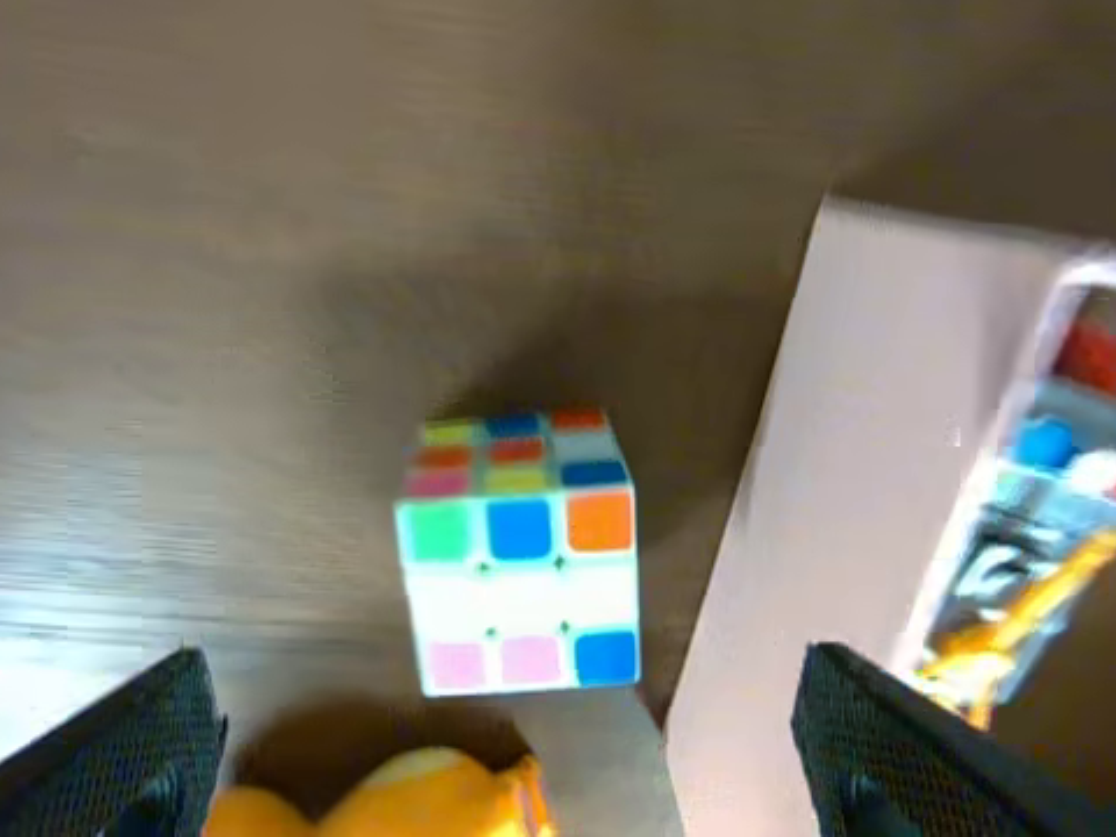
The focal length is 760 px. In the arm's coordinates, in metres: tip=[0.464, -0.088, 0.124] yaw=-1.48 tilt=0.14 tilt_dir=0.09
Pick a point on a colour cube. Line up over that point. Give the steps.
Colour cube: at (519, 559)
Going straight down, the gripper lands at: (515, 392)
Gap right in the picture ≈ 0.001 m
Gap up in the picture ≈ -0.023 m
Picture right, in the arm's axes = (cos(yaw), sin(yaw)) = (cos(-1.48), sin(-1.48)) = (0.091, -0.996)
Picture up, in the arm's axes = (-sin(yaw), cos(yaw)) = (0.996, 0.091)
Move = gap right × picture right + gap up × picture up = 0.001 × (0.091, -0.996) + (-0.023) × (0.996, 0.091) = (-0.023, -0.003) m
Target = tip + move = (0.464, -0.088) + (-0.023, -0.003) = (0.441, -0.091) m
Length of the move = √((-0.023)² + (-0.003)²) = 0.023 m
Already lined up (within 0.02 m)? 0.023 ≥ 0.02, so no
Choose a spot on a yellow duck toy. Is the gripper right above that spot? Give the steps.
Yellow duck toy: at (373, 800)
Going straight down, the gripper lands at: (515, 392)
Gap right in the picture ≈ -0.044 m
Gap up in the picture ≈ -0.126 m
Picture right, in the arm's axes = (cos(yaw), sin(yaw)) = (cos(-1.48), sin(-1.48)) = (0.091, -0.996)
Picture up, in the arm's axes = (-sin(yaw), cos(yaw)) = (0.996, 0.091)
Move = gap right × picture right + gap up × picture up = -0.044 × (0.091, -0.996) + (-0.126) × (0.996, 0.091) = (-0.130, 0.032) m
Target = tip + move = (0.464, -0.088) + (-0.130, 0.032) = (0.334, -0.056) m
Length of the move = √((-0.130)² + 0.032²) = 0.134 m
Lined up (within 0.02 m)? 0.134 ≥ 0.02, so no
